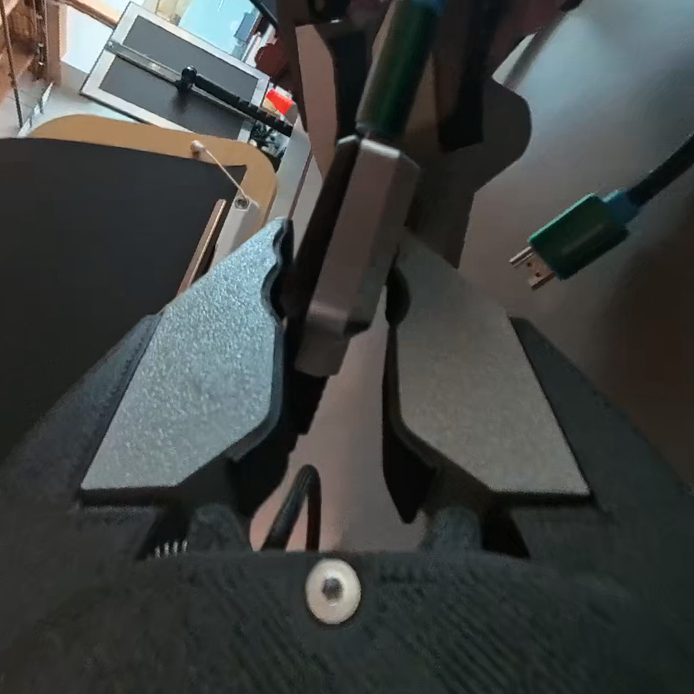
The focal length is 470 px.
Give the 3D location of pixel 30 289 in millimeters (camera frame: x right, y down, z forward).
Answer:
(-233, -45, 334)

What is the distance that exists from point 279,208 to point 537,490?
0.619m

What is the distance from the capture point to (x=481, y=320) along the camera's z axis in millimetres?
94

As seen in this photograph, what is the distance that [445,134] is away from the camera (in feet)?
0.388

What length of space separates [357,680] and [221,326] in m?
0.060

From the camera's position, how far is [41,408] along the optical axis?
1.003 feet

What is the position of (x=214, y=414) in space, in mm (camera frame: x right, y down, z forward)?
(-21, 10, 76)

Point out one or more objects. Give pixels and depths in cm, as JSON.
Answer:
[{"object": "switch", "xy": [353, 222], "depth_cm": 8.2}, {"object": "loose plug", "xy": [570, 240], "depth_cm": 15.8}]

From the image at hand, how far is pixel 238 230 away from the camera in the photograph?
33.6 cm

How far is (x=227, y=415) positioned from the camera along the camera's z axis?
0.076 m

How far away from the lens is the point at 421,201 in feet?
0.447

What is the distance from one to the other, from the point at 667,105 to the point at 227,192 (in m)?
0.290

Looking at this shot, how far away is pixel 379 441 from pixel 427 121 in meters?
0.172

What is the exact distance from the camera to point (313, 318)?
86 mm

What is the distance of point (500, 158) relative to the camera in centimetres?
15.1
